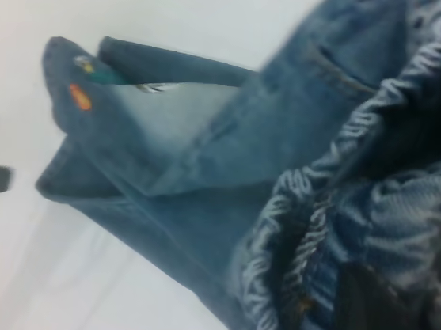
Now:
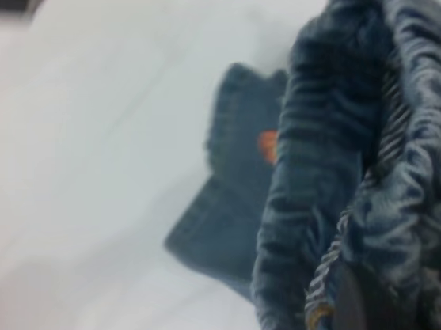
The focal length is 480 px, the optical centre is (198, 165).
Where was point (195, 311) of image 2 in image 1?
[86, 315]
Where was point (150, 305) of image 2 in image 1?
[59, 323]
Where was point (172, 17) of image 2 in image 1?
[38, 90]
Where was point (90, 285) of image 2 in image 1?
[20, 325]
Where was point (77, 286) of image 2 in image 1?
[12, 329]
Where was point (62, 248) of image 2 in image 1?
out of view
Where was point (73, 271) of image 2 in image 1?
[8, 319]
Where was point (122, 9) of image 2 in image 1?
[7, 97]
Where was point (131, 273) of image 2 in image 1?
[43, 303]
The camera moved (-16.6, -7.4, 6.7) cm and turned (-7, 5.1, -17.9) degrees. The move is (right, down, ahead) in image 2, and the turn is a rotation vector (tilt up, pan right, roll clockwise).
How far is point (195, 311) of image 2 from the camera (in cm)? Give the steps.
Same point in image 1: (86, 315)
Lens distortion: small
With the camera's turn undone = (86, 315) rotated by (7, -5.1, 17.9) degrees = (12, 209)
Disparity in x = 12 - 195 = -183 px
Pixels from centre = 12 - 198 = -186 px
Depth = (focal length × move right - pixels from centre × move ahead) / disparity = (480 × (-16.6) - (-186) × 6.7) / (-183) = (-7968 - (-1246.2)) / (-183) = -6721.8 / (-183) = 36.7 cm
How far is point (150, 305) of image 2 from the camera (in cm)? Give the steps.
Same point in image 1: (59, 323)
Lens distortion: small
With the camera's turn undone = (59, 323) rotated by (7, -5.1, 17.9) degrees = (-17, 209)
Disparity in x = -17 - 150 = -167 px
Pixels from centre = -17 - 198 = -215 px
Depth = (focal length × move right - pixels from centre × move ahead) / disparity = (480 × (-16.6) - (-215) × 6.7) / (-167) = (-7968 - (-1440.5)) / (-167) = -6527.5 / (-167) = 39.1 cm
